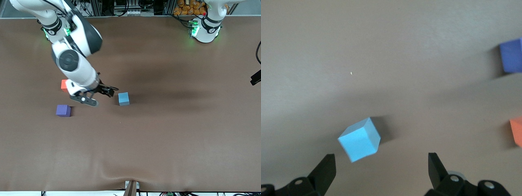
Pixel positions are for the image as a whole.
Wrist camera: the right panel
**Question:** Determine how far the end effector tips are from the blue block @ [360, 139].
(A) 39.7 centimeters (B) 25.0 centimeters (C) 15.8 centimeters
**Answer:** (C) 15.8 centimeters

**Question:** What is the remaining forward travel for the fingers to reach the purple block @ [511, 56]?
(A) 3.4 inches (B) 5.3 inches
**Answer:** (B) 5.3 inches

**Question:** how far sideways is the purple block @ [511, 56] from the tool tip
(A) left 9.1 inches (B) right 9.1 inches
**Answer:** (B) right 9.1 inches

